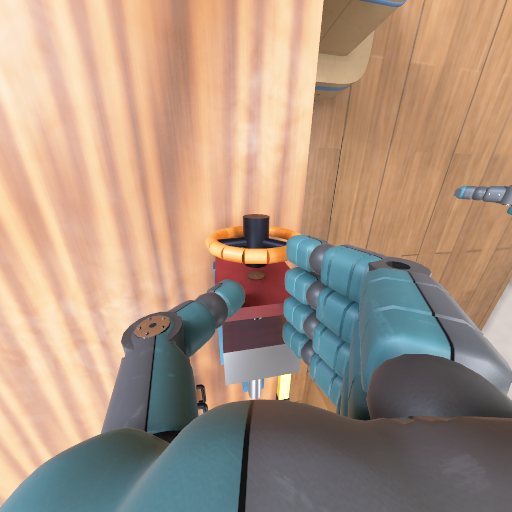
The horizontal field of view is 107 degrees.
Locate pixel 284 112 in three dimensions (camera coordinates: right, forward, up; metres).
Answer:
(0.040, 0.263, 0.200)

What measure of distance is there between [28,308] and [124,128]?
313 millimetres

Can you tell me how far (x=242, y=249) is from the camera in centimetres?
17.0

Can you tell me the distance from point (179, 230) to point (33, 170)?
0.18 metres

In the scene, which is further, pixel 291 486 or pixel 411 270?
pixel 411 270

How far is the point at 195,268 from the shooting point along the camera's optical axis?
322 mm

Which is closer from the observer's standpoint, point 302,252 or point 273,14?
point 302,252

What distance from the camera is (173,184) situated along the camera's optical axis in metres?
0.27

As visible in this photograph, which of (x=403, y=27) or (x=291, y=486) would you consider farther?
(x=403, y=27)

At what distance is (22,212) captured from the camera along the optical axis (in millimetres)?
249

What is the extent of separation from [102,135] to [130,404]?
30.1cm

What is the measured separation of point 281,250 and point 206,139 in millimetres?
198

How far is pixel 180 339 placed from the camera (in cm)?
10.8

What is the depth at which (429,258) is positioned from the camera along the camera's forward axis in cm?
150.3

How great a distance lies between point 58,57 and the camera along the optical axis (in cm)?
20.5

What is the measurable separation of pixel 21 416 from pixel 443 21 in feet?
6.91

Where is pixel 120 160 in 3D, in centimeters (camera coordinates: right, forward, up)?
(-17.8, 24.8, 12.6)

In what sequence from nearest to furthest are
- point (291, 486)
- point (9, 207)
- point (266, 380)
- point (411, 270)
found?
point (291, 486) → point (411, 270) → point (9, 207) → point (266, 380)

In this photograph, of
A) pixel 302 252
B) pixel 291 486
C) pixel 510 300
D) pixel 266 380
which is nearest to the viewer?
pixel 291 486

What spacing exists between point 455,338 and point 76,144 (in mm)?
366

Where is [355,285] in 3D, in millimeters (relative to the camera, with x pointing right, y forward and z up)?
(52, 98, -15)

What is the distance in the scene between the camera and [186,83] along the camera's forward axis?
0.764 feet

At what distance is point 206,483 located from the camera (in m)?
0.02
